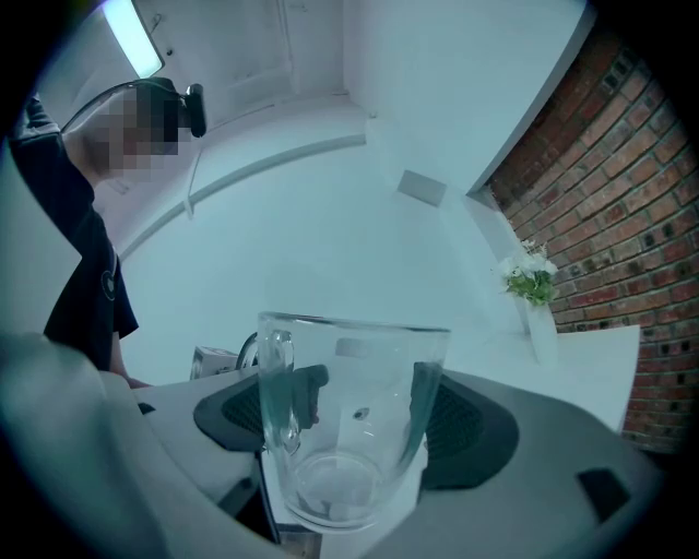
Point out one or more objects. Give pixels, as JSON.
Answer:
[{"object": "clear glass cup", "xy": [344, 419]}]

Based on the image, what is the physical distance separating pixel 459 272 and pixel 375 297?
0.407m

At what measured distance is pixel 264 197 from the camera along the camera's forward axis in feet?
2.559

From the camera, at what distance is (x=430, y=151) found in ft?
2.225

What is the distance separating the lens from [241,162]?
0.806 metres

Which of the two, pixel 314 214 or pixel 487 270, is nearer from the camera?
pixel 487 270

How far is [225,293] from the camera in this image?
63.6cm

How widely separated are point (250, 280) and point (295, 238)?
0.882 ft

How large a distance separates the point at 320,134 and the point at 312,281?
0.966 metres

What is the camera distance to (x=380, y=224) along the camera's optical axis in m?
0.726

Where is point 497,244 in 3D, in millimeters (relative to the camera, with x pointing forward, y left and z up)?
(540, -610, 151)

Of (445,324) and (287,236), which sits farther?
(287,236)

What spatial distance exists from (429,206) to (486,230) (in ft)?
1.012

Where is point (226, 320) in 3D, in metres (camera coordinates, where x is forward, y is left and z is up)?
(0.604, 0.530, -0.172)

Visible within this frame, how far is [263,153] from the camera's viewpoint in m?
0.818

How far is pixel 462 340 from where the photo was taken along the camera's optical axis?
0.585 m

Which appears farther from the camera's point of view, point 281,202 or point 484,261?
point 281,202

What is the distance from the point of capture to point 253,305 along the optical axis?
62.4 cm
